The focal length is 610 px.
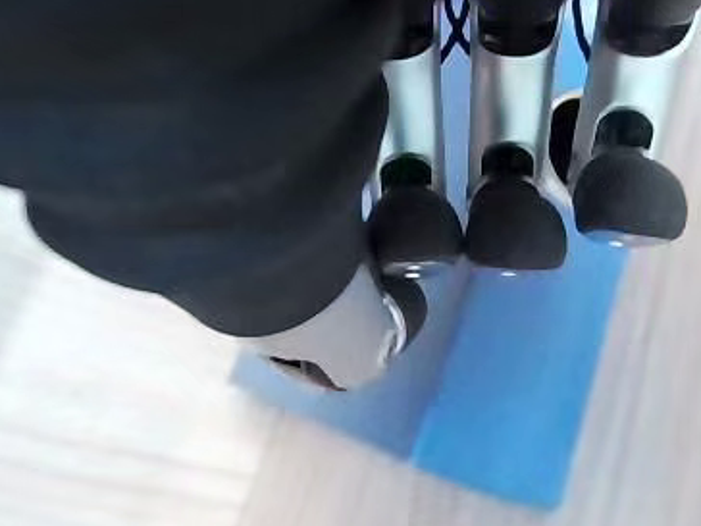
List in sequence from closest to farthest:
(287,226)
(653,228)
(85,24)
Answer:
(85,24)
(287,226)
(653,228)

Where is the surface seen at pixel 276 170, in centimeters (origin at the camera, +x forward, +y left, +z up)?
(6.6, 0.8, 1.0)

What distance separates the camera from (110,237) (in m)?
0.070

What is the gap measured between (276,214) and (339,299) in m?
0.030

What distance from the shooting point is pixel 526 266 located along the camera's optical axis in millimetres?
126

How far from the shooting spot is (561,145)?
0.509 feet

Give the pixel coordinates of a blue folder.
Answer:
[507, 388]

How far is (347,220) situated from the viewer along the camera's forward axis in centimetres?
8.3

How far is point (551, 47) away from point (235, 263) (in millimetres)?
88

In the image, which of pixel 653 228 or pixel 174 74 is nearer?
pixel 174 74

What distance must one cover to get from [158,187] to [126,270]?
1.6cm

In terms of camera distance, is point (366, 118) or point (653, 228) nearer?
point (366, 118)

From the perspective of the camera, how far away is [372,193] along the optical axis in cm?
15.6

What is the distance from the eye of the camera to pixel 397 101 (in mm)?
134

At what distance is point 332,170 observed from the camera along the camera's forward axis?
2.89 inches

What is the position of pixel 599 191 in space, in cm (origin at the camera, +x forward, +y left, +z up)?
(11.8, -4.8, 1.4)

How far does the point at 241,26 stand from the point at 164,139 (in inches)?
0.49

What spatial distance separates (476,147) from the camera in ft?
0.470
